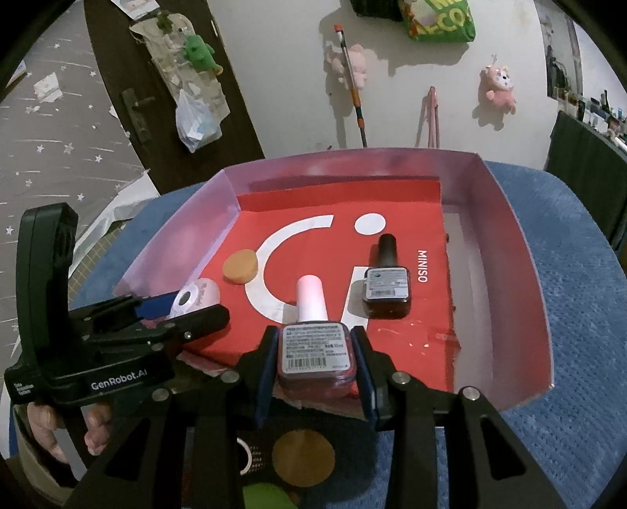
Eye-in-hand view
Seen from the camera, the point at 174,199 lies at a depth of 47.6 cm.
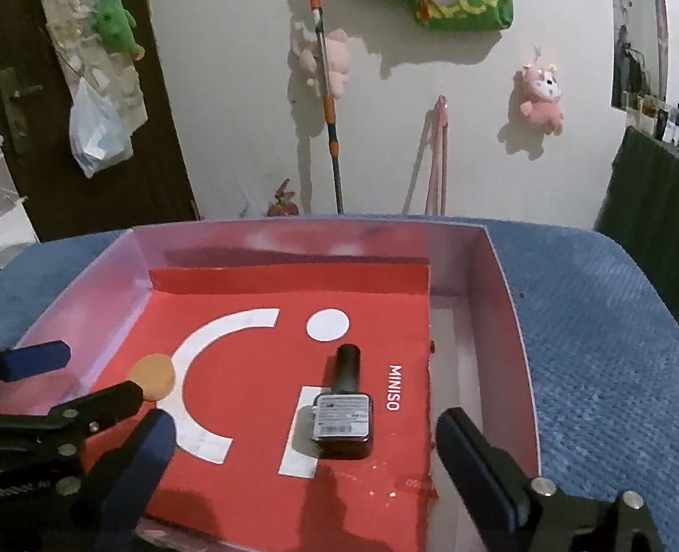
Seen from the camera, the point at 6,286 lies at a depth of 38.8 cm.
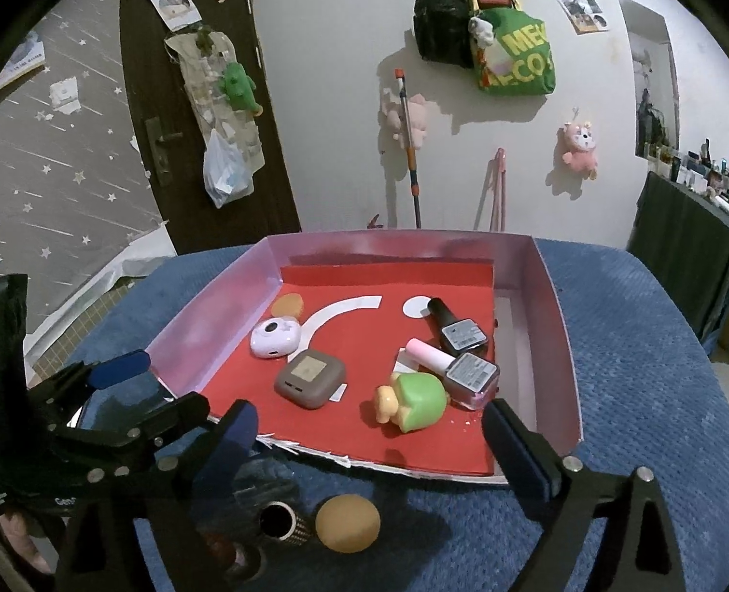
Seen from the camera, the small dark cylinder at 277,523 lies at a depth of 12.7 cm.
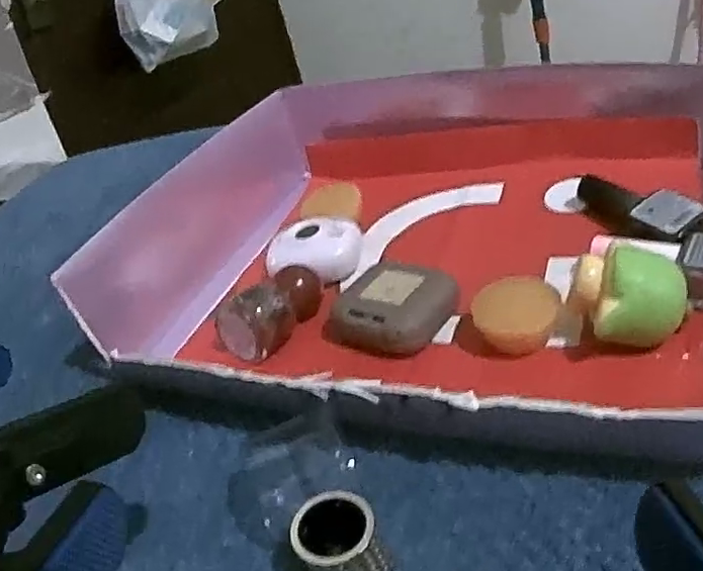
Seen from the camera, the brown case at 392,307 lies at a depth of 26.1 cm.
